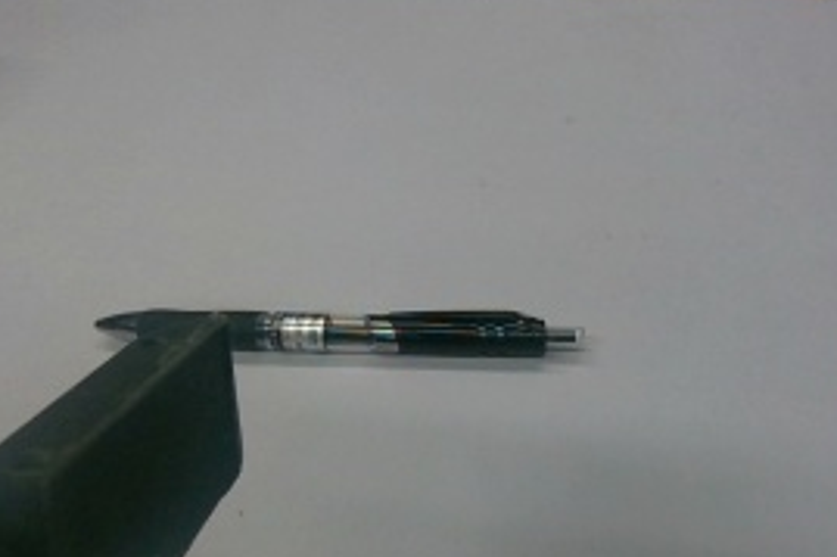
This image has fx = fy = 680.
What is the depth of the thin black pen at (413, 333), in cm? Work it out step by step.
Real size ~ 14.3 cm
Edges: (116, 331), (583, 335)
Apparent size = sqrt((583 - 116)**2 + (335 - 331)**2) = 467 px
Depth = focal length * real size / apparent size = 680 * 14.3 / 467 = 20.8 cm
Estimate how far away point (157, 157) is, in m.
0.276
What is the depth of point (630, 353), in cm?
20.0
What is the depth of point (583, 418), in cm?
18.7
